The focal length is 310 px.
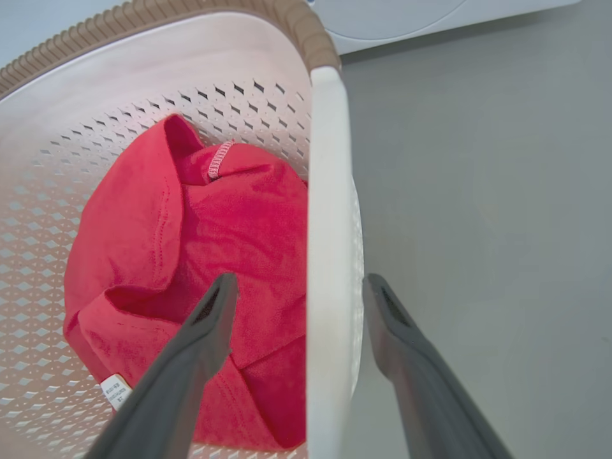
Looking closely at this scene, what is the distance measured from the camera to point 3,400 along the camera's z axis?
199 millimetres

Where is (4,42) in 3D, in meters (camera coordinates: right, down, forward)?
(-0.220, -0.137, 0.209)

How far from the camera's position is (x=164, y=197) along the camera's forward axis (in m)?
0.190

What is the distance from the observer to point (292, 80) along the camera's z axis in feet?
0.425

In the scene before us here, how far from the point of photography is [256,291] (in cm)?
18.1

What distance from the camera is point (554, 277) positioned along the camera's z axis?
18.0 centimetres

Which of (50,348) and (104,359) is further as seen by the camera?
(50,348)

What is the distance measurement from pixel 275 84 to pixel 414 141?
11.9 cm

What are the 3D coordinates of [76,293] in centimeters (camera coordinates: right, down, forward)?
(-14.5, 4.1, 18.9)

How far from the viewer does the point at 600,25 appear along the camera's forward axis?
7.39 inches

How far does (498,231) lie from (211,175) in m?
0.179

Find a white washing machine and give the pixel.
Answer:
[396,13]

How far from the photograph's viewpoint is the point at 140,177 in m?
0.197

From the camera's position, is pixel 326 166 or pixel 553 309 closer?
pixel 326 166

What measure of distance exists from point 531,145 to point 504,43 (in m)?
0.073

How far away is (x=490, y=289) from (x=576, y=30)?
0.170m

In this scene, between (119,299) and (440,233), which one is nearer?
(119,299)

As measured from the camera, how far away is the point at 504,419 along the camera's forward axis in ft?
0.586
